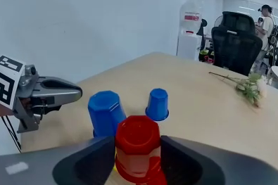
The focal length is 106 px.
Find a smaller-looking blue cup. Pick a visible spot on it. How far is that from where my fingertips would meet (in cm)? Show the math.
Where the fingertips would meet: at (129, 134), depth ≈ 10.7 cm
Smaller-looking blue cup: at (158, 104), depth ≈ 27.6 cm
Ahead = object depth − fingertip depth = 27.6 − 10.7 = 16.9 cm
Right of the fingertips ≈ 6.4 cm
Down from the fingertips ≈ 0.0 cm
Straight-line distance = √(ahead² + right² + down²) = √(16.9² + 6.4² + 0.0²) = 18.1 cm
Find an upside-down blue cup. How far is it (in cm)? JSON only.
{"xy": [105, 111], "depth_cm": 13.4}
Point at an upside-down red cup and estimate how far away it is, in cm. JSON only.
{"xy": [137, 150], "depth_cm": 9.1}
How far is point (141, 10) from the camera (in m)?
0.798
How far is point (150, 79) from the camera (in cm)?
50.6
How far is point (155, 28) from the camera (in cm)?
101.1
